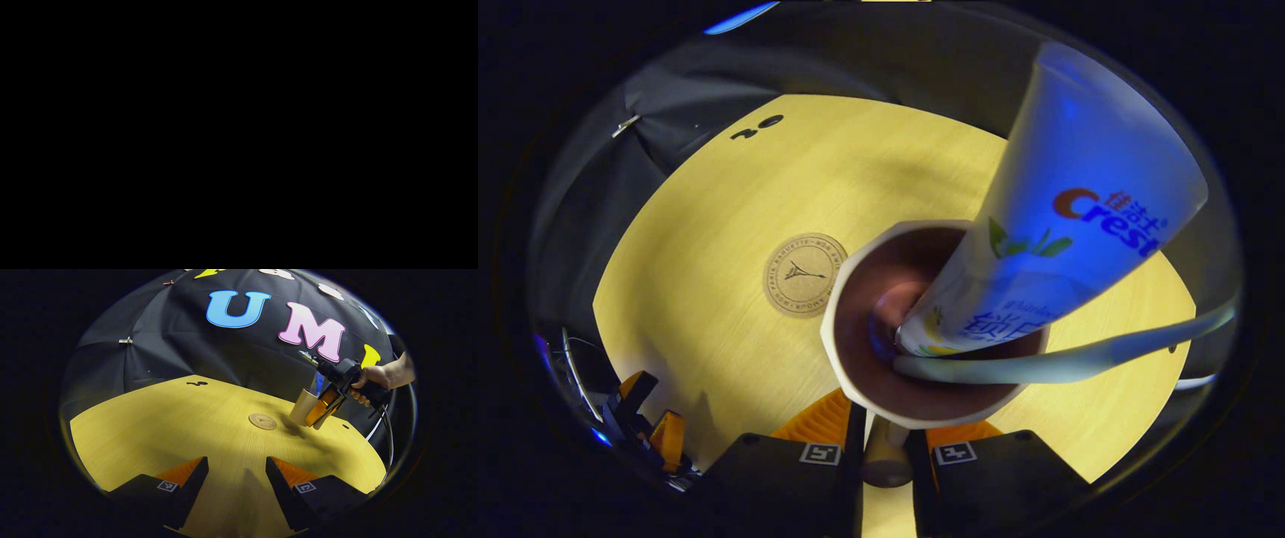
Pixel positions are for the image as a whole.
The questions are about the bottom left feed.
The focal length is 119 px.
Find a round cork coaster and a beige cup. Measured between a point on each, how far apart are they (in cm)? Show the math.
Round cork coaster: at (263, 421), depth ≈ 35.0 cm
Beige cup: at (301, 402), depth ≈ 28.8 cm
Difference in the image plane ≈ 11.4 cm
Depth difference = 35.0 - 28.8 = 6.2 cm
Distance = √(difference in the image plane² + depth difference²) = √(11.4² + 6.2²) = 13.0 cm
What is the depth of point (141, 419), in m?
0.202
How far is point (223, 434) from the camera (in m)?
0.249
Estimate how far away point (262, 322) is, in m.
0.430
